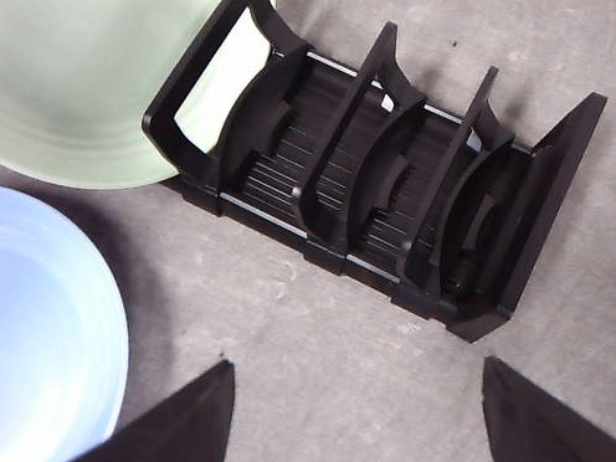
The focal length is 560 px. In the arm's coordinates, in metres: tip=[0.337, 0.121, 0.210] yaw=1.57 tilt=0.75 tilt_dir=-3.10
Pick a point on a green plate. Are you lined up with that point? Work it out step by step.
Green plate: at (73, 60)
Where the gripper would land if it went straight down: (366, 429)
Offset right in the picture: about -0.146 m
Offset up in the picture: about 0.169 m
Picture right, in the arm's axes = (cos(yaw), sin(yaw)) = (cos(1.57), sin(1.57)) = (0.001, 1.000)
Picture up, in the arm's axes = (-sin(yaw), cos(yaw)) = (-1.000, 0.001)
Move = offset right * picture right + offset up * picture up = -0.146 * (0.001, 1.000) + 0.169 * (-1.000, 0.001) = (-0.169, -0.146) m
Goal = tip + move = (0.337, 0.121) + (-0.169, -0.146) = (0.168, -0.025) m
Distance to move = sqrt((-0.169)^2 + (-0.146)^2) = 0.223 m
Lined up (within 0.02 m)? 0.223 >= 0.02, so no
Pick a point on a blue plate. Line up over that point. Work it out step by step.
Blue plate: at (11, 344)
Where the gripper would land if it went straight down: (366, 429)
Offset right in the picture: about -0.187 m
Offset up in the picture: about 0.040 m
Picture right, in the arm's axes = (cos(yaw), sin(yaw)) = (cos(1.57), sin(1.57)) = (0.001, 1.000)
Picture up, in the arm's axes = (-sin(yaw), cos(yaw)) = (-1.000, 0.001)
Move = offset right * picture right + offset up * picture up = -0.187 * (0.001, 1.000) + 0.040 * (-1.000, 0.001) = (-0.040, -0.187) m
Goal = tip + move = (0.337, 0.121) + (-0.040, -0.187) = (0.297, -0.066) m
Distance to move = sqrt((-0.040)^2 + (-0.187)^2) = 0.191 m
Lined up before the move (within 0.02 m)? 0.191 >= 0.02, so no
